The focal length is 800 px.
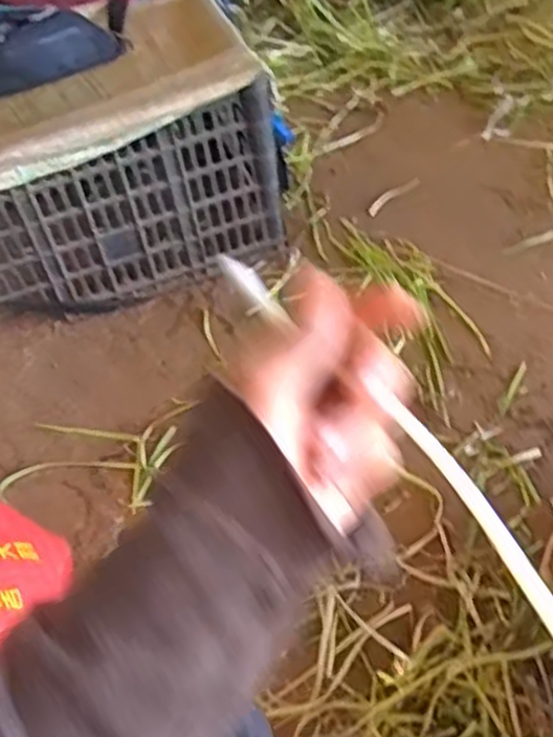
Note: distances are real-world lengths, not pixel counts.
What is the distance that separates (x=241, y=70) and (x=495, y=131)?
22.36 inches

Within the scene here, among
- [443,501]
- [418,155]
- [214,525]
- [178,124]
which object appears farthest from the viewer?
[418,155]

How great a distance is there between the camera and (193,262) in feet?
4.02

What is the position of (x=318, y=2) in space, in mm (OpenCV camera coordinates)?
(93, -785, 1796)

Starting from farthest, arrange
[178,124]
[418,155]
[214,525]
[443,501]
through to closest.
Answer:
[418,155] > [178,124] > [443,501] > [214,525]

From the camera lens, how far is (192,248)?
121.6 cm

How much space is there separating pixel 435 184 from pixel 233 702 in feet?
3.93

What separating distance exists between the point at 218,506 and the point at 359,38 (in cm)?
159.3

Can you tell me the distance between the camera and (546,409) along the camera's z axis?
1.03m

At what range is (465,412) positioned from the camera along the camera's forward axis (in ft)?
3.39

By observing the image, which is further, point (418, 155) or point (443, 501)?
point (418, 155)

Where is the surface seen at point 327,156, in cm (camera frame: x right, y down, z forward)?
(9.1, -37.3, 145.6)

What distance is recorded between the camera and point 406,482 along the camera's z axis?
3.142 ft

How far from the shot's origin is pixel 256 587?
0.29m

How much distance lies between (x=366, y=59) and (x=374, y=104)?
0.13 m

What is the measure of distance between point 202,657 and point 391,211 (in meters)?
1.14

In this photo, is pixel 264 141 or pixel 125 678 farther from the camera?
pixel 264 141

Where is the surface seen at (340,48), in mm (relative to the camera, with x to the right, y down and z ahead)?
(130, -637, 1660)

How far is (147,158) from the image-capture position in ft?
3.59

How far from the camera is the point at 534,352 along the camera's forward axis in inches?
43.16

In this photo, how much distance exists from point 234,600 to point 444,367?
838 mm

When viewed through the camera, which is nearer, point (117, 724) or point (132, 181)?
point (117, 724)

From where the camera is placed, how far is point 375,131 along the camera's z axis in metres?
1.51
